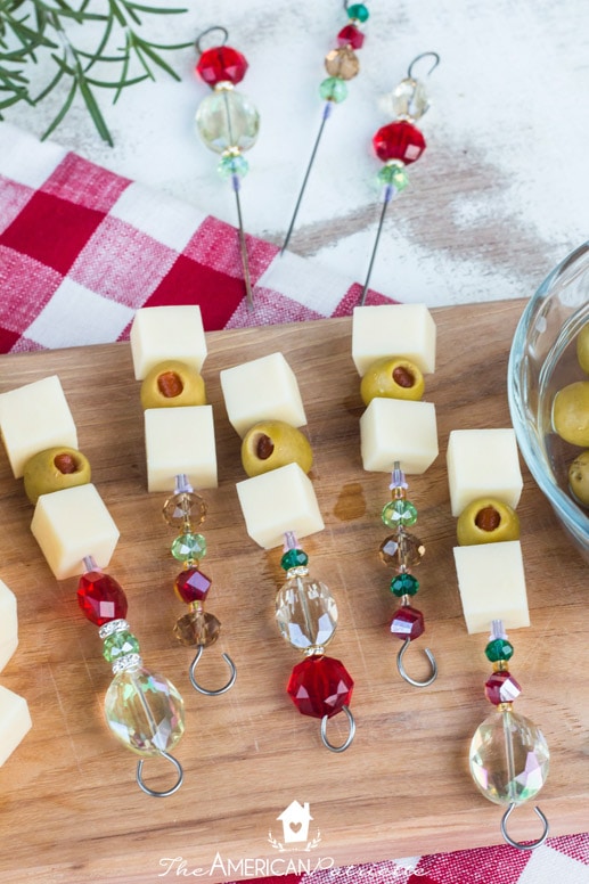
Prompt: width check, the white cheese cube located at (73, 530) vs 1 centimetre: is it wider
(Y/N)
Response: Y

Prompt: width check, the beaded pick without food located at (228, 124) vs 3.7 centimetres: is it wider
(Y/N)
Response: N

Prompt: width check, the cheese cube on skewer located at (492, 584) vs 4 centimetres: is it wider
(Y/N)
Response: N

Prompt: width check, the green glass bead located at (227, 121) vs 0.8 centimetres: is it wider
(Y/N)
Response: Y

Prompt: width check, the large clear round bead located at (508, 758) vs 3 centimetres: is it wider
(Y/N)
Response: N

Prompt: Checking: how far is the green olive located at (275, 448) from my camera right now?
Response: Approximately 43.7 centimetres

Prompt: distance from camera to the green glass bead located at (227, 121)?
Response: Approximately 50.4 centimetres

